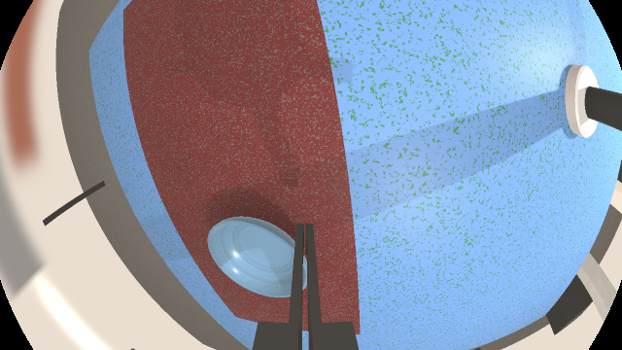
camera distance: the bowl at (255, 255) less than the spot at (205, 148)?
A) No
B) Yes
A
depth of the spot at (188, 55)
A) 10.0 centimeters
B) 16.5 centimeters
B
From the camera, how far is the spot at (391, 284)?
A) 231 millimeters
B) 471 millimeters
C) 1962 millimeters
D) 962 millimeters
A
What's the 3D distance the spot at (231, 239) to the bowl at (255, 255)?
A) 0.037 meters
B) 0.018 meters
A
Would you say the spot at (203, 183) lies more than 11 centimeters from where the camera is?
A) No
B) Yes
B
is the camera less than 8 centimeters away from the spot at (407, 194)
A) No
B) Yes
A
